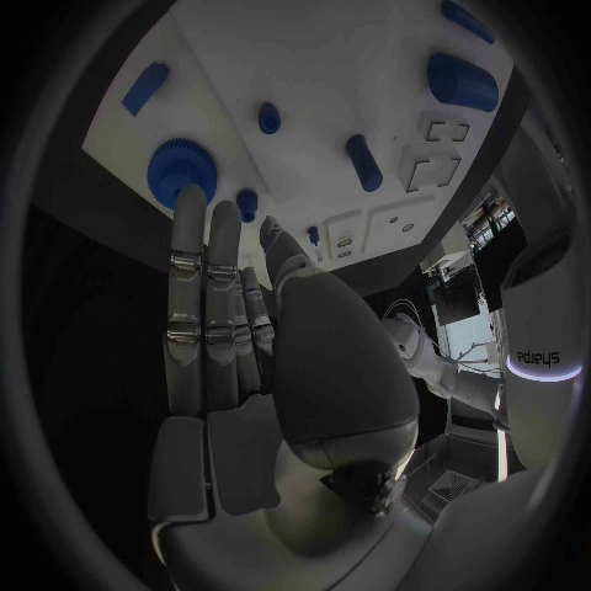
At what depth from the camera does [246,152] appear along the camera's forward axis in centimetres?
11.2

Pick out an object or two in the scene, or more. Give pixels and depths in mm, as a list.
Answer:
- blue gear [182,168]: 93 mm

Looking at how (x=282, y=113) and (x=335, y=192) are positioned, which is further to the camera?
(x=335, y=192)

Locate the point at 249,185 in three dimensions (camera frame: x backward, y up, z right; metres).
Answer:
(-0.140, 0.083, -0.040)

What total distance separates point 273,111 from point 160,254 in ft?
0.725

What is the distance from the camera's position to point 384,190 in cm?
16.8

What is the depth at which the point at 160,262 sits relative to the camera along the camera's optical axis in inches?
8.24

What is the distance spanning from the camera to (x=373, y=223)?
21.4 centimetres

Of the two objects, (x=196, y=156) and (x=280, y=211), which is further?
(x=280, y=211)

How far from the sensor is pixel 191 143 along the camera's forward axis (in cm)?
9.1

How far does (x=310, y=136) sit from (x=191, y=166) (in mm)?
92

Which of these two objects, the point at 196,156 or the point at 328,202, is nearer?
the point at 196,156

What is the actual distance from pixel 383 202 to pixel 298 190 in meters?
0.123

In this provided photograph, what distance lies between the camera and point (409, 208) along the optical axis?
0.189 m

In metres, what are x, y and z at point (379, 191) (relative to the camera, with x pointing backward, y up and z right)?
(-0.169, 0.101, 0.107)

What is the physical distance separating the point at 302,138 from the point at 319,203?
0.078 m

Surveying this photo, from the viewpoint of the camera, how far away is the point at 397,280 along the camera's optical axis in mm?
553

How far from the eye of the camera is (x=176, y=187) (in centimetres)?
10.0
